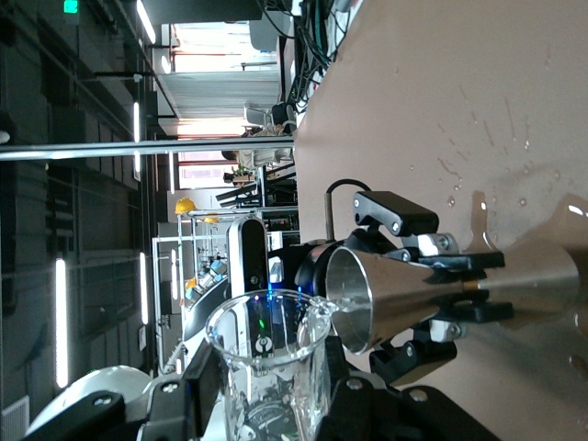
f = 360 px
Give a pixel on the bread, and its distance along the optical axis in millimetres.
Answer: I can't find the bread in this picture.
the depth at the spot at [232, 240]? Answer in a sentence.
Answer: In this image, the depth of the spot at [232, 240] is roughly 289 mm.
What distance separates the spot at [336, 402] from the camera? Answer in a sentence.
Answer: Looking through the camera, the spot at [336, 402] is about 104 mm away.
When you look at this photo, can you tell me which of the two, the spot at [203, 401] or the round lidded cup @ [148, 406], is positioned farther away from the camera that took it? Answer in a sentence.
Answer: I can't tell, because I don't see any round lidded cup.
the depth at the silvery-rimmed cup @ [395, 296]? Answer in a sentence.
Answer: The range from the camera to the silvery-rimmed cup @ [395, 296] is 152 mm.
